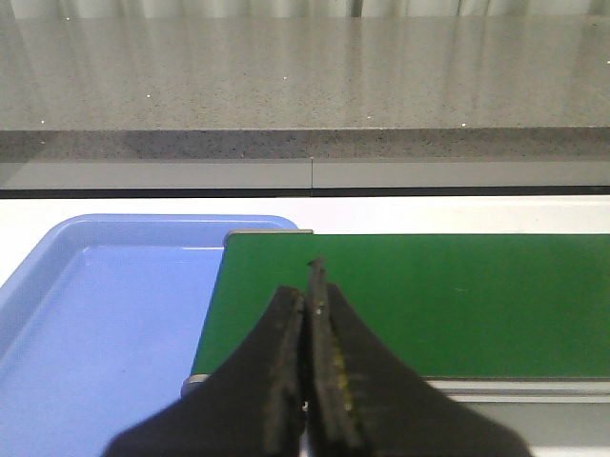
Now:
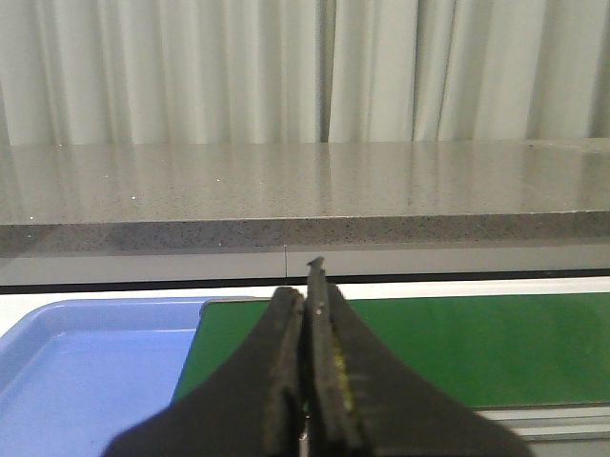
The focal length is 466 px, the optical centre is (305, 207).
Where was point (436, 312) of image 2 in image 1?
[473, 253]
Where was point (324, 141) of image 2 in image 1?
[356, 15]
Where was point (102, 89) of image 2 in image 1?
out of view
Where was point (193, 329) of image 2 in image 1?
[217, 247]
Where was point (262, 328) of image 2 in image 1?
on the gripper
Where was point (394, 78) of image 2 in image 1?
out of view
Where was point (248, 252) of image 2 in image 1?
[272, 163]
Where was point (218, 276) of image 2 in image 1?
[242, 186]
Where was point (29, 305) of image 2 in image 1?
[53, 212]
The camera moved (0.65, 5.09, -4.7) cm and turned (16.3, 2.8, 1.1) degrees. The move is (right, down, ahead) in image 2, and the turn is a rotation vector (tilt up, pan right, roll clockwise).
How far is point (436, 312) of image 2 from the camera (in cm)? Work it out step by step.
Same point in image 1: (473, 253)
Lens distortion: small
Corrected for the turn = (473, 253) rotated by (-16.3, -2.8, -1.1) degrees = (461, 389)
Shift in y = 389 - 312 = 77 px
Pixels from centre = 389 - 207 = 182 px
Depth = (focal length * move down - pixels from centre * move ahead) / shift = (466 * 5.09 - 182 * (-4.7)) / 77 = (2371.94 - (-855.4)) / 77 = 3227.34 / 77 = 41.9 cm
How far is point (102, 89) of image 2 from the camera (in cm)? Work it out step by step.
Same point in image 1: out of view, so can't triangulate
Depth ≈ 113.3 cm
